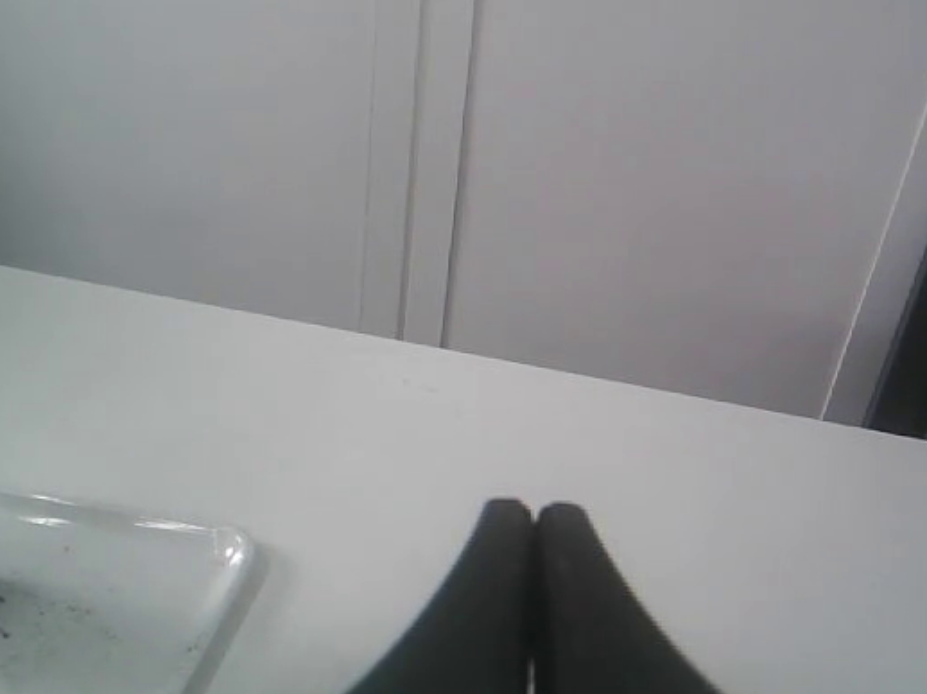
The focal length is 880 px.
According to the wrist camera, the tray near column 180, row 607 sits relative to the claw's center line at 0.242m down.
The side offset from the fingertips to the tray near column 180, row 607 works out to 0.191m to the left.
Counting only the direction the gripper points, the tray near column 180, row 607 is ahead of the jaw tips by 0.308m.
